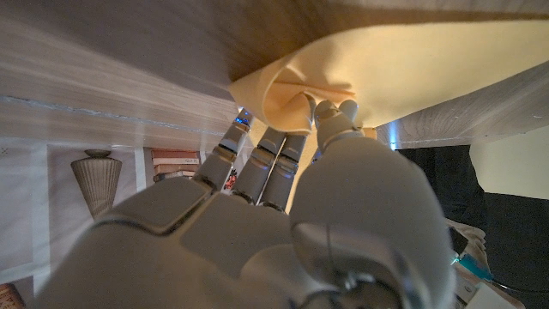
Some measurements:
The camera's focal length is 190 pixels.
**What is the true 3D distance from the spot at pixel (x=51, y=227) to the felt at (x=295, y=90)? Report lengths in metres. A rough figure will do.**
0.47 metres

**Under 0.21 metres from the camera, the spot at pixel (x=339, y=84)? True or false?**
true

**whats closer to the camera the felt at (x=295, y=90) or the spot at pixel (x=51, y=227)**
the felt at (x=295, y=90)

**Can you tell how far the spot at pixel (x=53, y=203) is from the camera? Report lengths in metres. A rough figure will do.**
0.33 metres

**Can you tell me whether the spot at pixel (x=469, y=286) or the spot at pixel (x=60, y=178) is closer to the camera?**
the spot at pixel (x=469, y=286)

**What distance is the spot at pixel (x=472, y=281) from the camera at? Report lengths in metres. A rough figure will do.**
0.19 metres

